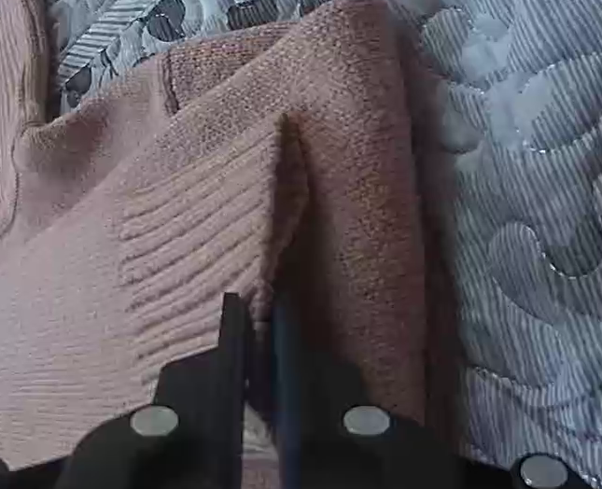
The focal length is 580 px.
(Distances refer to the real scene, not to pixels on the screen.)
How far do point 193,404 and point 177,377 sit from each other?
0.010m

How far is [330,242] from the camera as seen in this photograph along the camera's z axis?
0.485 feet

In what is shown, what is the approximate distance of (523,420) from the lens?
0.439 ft

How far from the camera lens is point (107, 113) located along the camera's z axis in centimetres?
21.6

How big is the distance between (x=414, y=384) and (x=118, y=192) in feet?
0.397

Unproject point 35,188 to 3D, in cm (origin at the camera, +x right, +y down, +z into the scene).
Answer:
(-12.2, -2.4, 24.4)

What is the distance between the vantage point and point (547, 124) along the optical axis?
129mm

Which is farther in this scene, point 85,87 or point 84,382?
point 85,87

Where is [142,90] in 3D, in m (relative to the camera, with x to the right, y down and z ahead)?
(-0.059, -0.057, 0.203)

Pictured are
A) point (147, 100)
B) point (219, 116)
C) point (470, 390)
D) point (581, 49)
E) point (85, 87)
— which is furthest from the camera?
point (85, 87)

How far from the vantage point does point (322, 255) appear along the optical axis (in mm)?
148

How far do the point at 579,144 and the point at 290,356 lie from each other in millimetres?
83

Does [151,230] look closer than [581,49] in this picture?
No

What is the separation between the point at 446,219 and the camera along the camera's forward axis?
15.2 centimetres

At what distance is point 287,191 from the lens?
0.150 metres

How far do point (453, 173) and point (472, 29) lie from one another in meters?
0.039

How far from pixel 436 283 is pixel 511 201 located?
0.031m

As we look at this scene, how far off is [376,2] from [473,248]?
7.4cm

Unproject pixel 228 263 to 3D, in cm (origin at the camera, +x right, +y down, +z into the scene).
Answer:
(-1.9, 0.5, 15.2)

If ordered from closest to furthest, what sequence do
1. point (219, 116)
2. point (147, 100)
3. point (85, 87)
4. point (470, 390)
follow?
1. point (470, 390)
2. point (219, 116)
3. point (147, 100)
4. point (85, 87)

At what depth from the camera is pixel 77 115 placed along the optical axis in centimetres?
21.7

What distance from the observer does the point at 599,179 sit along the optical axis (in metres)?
0.122

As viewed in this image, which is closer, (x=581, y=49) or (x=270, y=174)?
(x=581, y=49)
